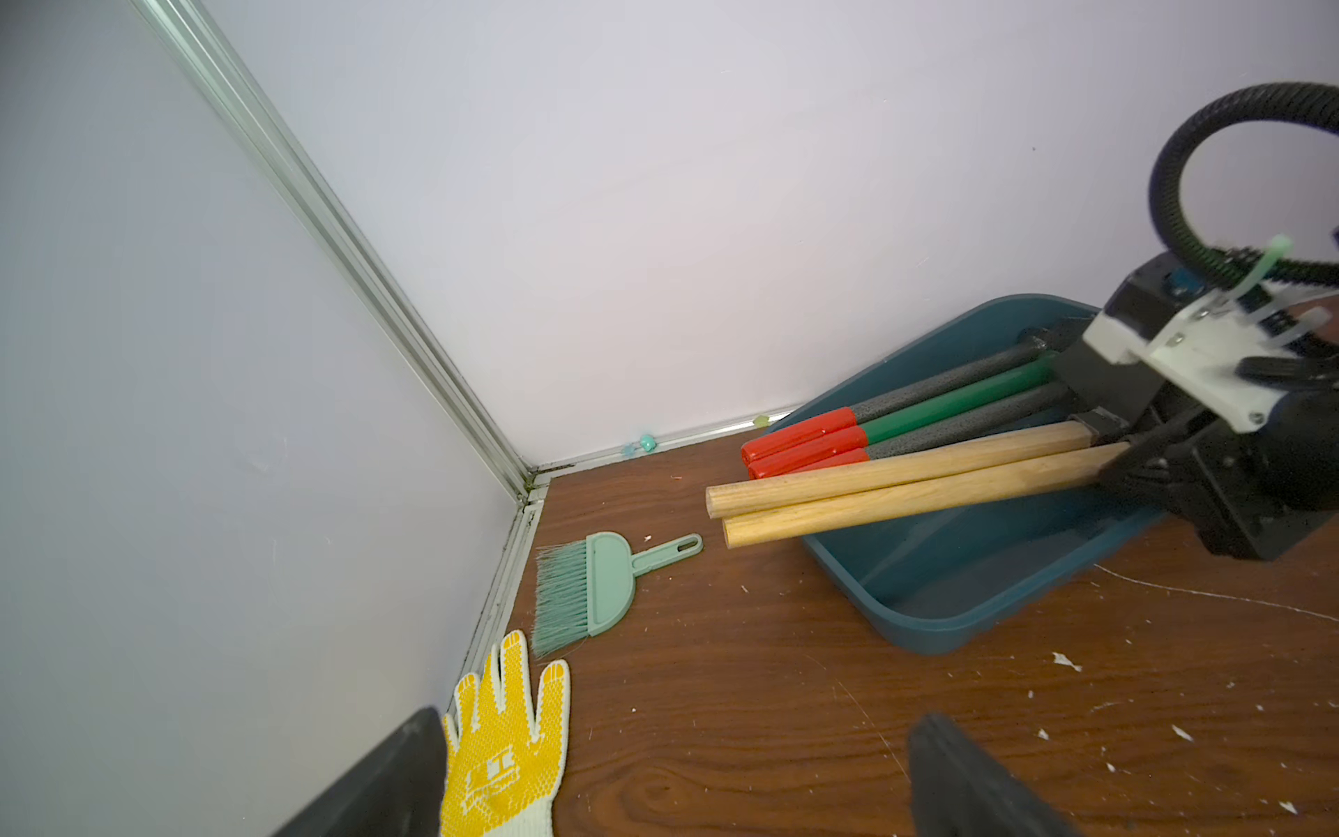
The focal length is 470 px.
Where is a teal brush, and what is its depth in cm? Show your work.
Location: (588, 570)
Opposite edges: (535, 606), (701, 538)
Size in pixels = √((701 − 535)² + (606 − 538)²) = 179 px
True size ≈ 18.9 cm
Distance = focal length × true size ÷ size in pixels = 470 × 18.9 ÷ 179 = 49.6 cm
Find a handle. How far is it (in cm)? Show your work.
Location: (685, 547)
Opposite edges: (632, 566), (701, 541)
Size in pixels = √((701 − 632)² + (566 − 541)²) = 73 px
True size ≈ 7.7 cm
Distance = focal length × true size ÷ size in pixels = 470 × 7.7 ÷ 73 = 49.6 cm
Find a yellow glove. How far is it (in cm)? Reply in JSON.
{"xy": [509, 745], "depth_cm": 40.9}
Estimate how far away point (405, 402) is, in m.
0.523
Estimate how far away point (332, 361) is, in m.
0.452
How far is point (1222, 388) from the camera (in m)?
0.230
